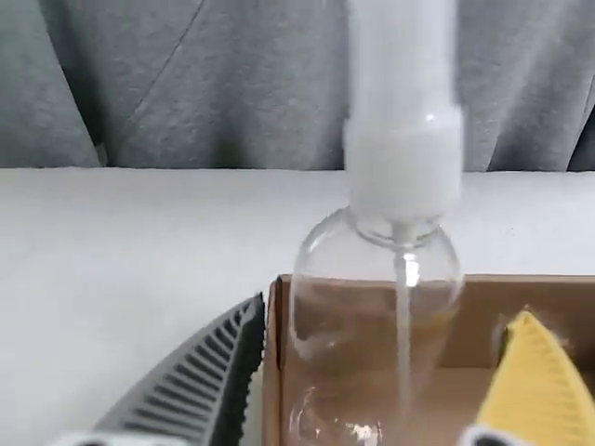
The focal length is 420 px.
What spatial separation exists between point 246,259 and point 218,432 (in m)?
0.17

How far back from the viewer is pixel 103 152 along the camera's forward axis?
0.35m

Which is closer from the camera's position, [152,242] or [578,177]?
[152,242]

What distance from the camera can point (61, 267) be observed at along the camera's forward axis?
237 mm

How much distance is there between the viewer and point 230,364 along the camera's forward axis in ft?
0.31

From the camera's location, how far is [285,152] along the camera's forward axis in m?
0.33

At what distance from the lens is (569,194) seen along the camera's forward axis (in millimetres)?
314

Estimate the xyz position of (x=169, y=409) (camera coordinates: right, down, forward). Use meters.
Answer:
(-0.025, 0.036, 0.082)

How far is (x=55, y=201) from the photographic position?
0.28 metres

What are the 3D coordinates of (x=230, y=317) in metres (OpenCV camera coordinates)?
(-0.018, 0.024, 0.111)

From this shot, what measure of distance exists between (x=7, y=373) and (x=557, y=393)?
0.21 m

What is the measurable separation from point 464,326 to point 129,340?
0.15 meters

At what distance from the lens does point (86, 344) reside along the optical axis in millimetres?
200

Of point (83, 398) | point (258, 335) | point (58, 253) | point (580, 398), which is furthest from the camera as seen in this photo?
point (58, 253)

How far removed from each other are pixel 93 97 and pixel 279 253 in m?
0.20

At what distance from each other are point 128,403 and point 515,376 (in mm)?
80

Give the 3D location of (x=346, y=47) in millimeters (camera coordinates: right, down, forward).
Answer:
(33, -122, 288)

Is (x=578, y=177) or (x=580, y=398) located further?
(x=578, y=177)

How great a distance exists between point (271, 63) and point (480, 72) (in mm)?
147

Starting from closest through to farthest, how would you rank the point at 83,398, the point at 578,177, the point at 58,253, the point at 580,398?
the point at 580,398
the point at 83,398
the point at 58,253
the point at 578,177

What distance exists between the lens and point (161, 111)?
31.9cm

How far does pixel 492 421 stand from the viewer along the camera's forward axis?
7.8cm

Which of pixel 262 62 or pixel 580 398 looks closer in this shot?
pixel 580 398
